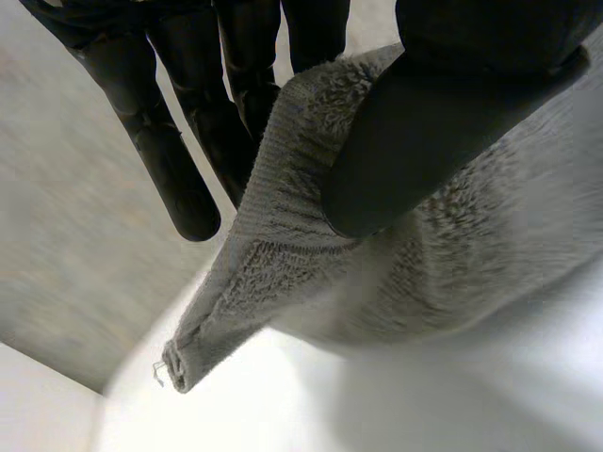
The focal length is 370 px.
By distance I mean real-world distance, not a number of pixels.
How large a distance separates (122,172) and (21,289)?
0.752ft

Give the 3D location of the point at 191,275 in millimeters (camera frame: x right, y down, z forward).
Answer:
(-194, 81, 649)

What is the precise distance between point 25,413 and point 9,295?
0.602ft

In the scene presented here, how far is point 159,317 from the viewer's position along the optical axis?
25.03 inches

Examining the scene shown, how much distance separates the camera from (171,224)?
0.626 meters

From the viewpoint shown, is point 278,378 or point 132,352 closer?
point 278,378

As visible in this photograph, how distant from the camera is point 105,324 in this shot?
1.983 feet

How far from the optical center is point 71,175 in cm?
55.9

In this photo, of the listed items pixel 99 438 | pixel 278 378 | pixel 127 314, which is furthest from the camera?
pixel 127 314

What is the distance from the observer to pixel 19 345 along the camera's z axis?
56.0cm

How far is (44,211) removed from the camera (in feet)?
1.808

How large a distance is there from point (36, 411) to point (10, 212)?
0.279 metres

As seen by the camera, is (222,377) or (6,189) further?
(6,189)

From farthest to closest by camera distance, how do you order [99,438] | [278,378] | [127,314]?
[127,314]
[99,438]
[278,378]

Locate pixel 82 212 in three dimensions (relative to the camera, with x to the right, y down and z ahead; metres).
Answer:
(-0.342, -0.026, 0.571)

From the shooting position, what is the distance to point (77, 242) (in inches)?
22.58

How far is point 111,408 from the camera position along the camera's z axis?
52.3 centimetres

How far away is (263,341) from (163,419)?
0.153m

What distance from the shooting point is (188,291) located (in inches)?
25.01

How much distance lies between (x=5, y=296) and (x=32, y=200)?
14.9cm

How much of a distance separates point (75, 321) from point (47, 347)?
0.054 m

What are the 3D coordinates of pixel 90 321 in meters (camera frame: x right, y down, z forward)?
(-0.343, 0.150, 0.595)

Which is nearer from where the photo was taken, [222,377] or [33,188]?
[222,377]
